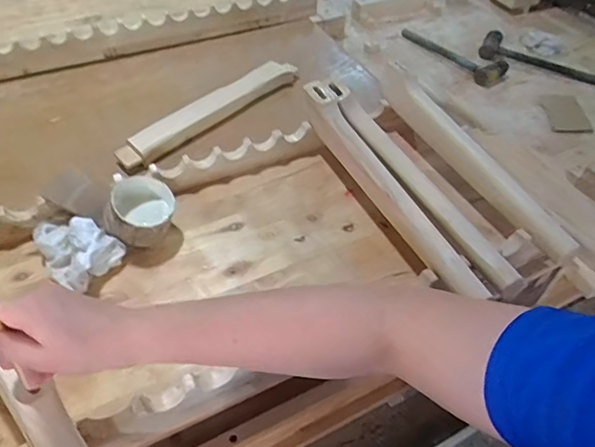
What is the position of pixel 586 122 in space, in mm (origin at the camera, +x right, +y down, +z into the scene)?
(697, -244, 1132)

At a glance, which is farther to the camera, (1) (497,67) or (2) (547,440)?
(1) (497,67)

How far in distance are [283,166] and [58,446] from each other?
48.4 cm

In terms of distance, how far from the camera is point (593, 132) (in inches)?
44.42

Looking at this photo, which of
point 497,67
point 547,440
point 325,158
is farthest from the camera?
point 497,67

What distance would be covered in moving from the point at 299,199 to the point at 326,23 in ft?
2.47

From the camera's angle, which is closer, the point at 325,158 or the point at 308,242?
the point at 308,242

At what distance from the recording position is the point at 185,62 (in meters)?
1.02

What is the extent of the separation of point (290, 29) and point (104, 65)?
0.42m

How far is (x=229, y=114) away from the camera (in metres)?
0.87

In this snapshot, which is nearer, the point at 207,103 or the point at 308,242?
the point at 308,242

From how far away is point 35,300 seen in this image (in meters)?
0.36

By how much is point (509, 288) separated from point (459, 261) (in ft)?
0.20

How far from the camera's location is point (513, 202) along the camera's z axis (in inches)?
24.34

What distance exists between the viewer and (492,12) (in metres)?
1.48

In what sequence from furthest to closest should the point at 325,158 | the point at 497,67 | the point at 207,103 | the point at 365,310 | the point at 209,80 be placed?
the point at 497,67 → the point at 209,80 → the point at 207,103 → the point at 325,158 → the point at 365,310

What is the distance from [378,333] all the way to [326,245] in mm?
307

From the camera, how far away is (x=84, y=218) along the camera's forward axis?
617 mm

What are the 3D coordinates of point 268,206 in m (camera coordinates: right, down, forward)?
(-0.043, -0.025, 0.694)

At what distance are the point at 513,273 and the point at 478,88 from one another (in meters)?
0.83

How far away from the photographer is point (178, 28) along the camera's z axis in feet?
3.35

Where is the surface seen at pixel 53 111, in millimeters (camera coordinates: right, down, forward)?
(-453, -208, 889)

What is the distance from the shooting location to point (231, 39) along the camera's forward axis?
1063mm
